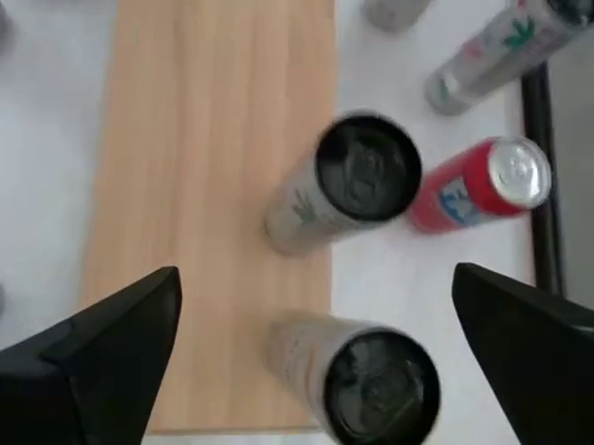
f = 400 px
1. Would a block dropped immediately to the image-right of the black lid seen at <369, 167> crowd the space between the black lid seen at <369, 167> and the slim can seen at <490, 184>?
Yes.
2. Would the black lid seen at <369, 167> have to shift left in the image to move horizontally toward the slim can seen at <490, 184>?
No.
